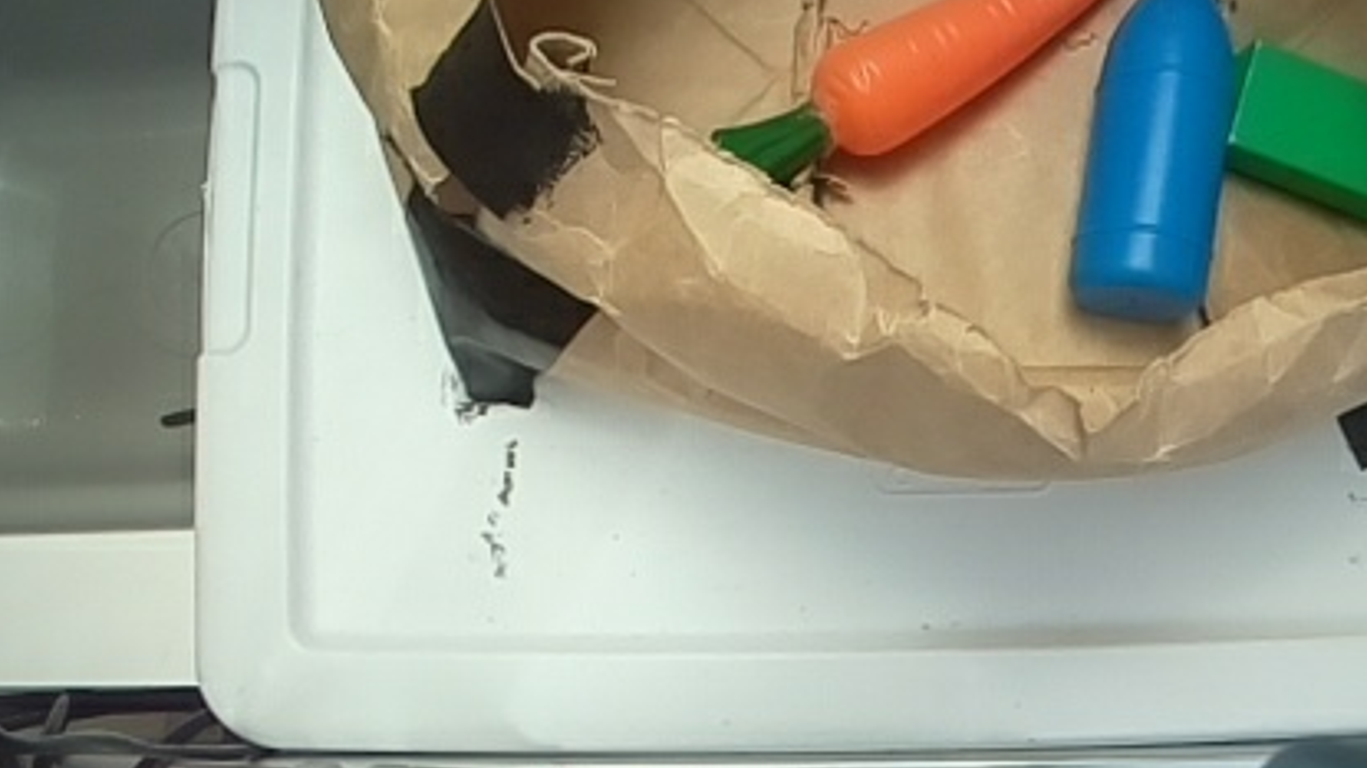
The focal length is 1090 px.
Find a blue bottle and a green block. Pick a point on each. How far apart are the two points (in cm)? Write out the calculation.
Blue bottle: at (1157, 113), depth ≈ 25.8 cm
Green block: at (1345, 143), depth ≈ 27.0 cm
Difference in the image plane ≈ 5.3 cm
Depth difference = 27.0 − 25.8 = 1.2 cm
Straight-line distance = √(difference in the image plane² + depth difference²) = √(5.3² + 1.2²) = 5.4 cm
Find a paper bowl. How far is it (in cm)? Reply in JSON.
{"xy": [772, 298], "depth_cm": 17.0}
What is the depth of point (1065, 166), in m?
0.289
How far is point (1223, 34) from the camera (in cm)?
26.5
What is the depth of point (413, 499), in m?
0.296
